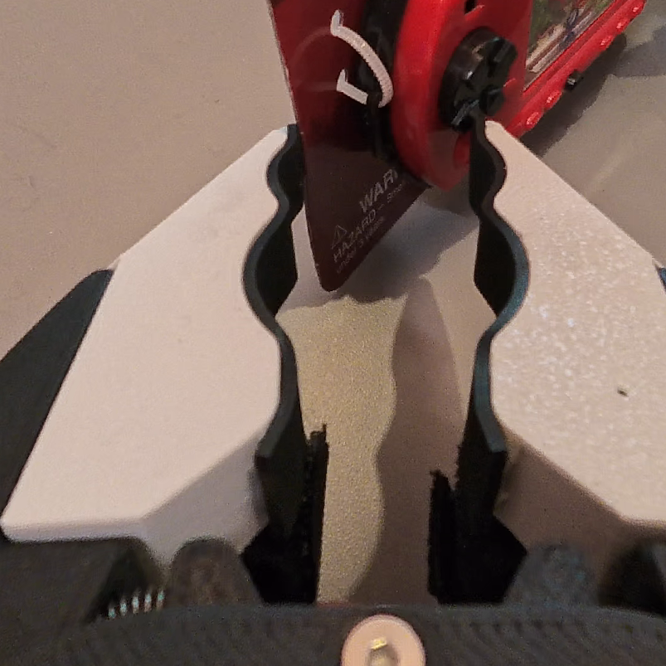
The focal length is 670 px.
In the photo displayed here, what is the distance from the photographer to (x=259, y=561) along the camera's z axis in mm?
161

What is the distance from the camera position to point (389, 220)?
0.166 metres

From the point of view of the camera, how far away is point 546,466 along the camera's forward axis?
6.9cm

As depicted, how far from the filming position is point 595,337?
0.081 meters

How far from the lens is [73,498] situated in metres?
0.071

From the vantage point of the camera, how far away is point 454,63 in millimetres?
126

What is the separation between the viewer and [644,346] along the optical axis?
0.262ft

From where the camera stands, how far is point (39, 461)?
74 mm

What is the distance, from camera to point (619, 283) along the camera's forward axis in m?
0.088
